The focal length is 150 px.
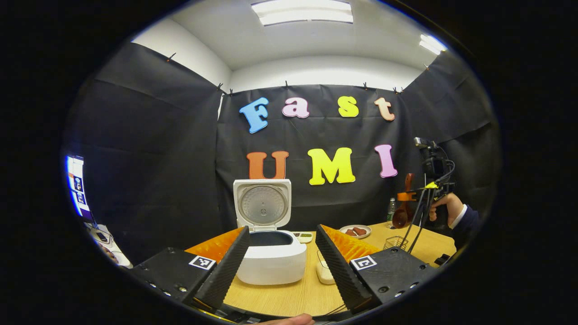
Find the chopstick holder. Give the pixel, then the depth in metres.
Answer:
(395, 243), 0.452 metres

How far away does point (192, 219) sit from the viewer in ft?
2.451

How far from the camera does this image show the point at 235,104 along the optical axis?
3.803ft

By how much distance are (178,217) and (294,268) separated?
31.58 inches

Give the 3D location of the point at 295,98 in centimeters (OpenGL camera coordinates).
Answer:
(6.4, 65.7, -112.8)

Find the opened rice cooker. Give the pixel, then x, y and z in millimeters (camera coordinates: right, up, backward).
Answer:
(270,253), at (-44, -253, -297)

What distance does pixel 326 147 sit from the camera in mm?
1057

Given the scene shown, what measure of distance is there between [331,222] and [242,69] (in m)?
2.737

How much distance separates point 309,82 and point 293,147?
77.2 cm

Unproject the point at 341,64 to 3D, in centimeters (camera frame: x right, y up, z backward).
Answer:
(81.1, 173.9, -154.9)

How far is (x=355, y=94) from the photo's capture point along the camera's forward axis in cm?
109.3

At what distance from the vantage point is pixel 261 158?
1.085 metres

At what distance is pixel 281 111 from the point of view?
112.5 cm

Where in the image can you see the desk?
[289,295]

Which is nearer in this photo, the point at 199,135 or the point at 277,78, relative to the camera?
the point at 199,135

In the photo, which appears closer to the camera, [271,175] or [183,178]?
[183,178]

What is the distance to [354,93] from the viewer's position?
1.094m

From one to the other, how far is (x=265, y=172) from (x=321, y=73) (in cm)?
169.3

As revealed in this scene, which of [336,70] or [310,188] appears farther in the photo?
[336,70]

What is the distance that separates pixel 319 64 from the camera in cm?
160.6
